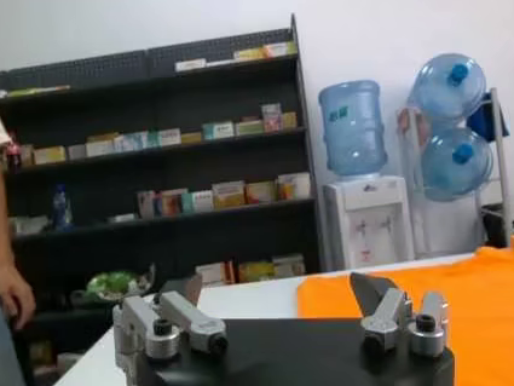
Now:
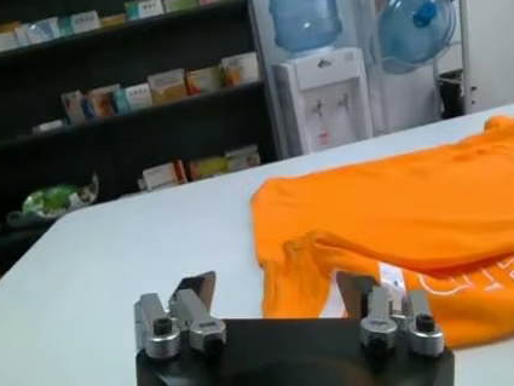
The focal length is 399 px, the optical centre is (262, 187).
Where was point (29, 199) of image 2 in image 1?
[94, 280]
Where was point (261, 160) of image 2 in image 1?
[306, 270]
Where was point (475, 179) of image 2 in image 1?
[470, 305]
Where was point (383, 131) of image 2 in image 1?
[425, 254]
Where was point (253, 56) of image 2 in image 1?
[306, 176]
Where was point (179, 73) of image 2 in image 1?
[240, 184]
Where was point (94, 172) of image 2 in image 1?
[153, 263]
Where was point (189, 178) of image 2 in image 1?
[237, 279]
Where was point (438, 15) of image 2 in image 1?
[476, 154]
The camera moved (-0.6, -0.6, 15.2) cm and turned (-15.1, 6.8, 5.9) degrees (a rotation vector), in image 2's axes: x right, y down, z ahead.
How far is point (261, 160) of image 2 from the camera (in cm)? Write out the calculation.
In image 1: (306, 270)
Lens distortion: small
Corrected for the turn = (306, 270) rotated by (15.1, -6.8, -5.9) degrees = (261, 161)
Parallax in y = 161 − 160 = 1 px, too small to triangulate
Estimated depth ≈ 186.3 cm
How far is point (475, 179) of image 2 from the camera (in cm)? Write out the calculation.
In image 1: (470, 305)
Lens distortion: small
Corrected for the turn = (470, 305) rotated by (15.1, -6.8, -5.9) degrees = (412, 176)
Parallax in x = 412 − 475 = -63 px
Pixels from centre = 412 − 262 = 150 px
Depth = (focal length × move right − pixels from centre × move ahead) / parallax = (399 × (-0.6) − 150 × 15.2) / (-63) = (-239.4 − 2280) / (-63) = -2519.4 / (-63) = 40.0 cm
